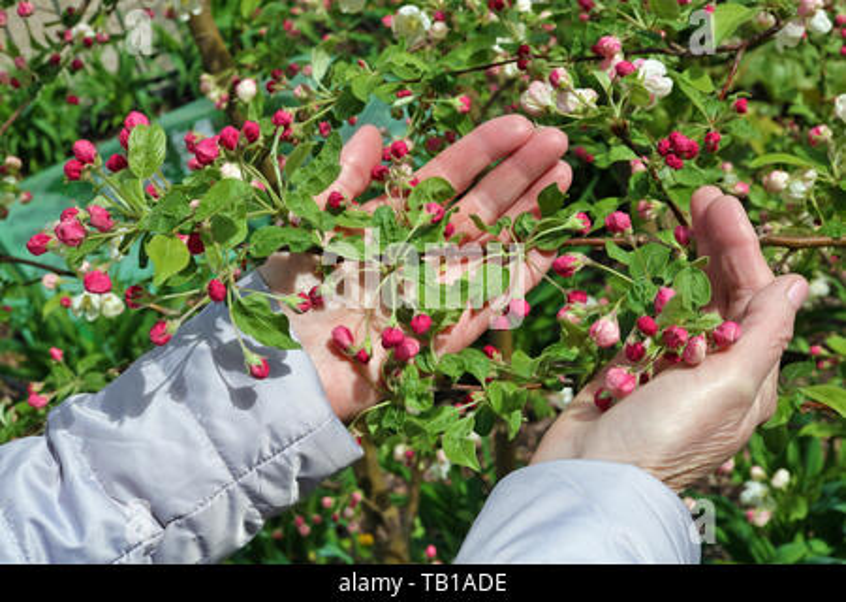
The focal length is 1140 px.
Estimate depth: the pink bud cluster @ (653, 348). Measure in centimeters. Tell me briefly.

The camera is separated from the pink bud cluster @ (653, 348) by 64.3 cm.

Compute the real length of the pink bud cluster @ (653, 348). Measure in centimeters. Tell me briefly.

Taking its longest dimension, the pink bud cluster @ (653, 348) measures about 9.0 cm.

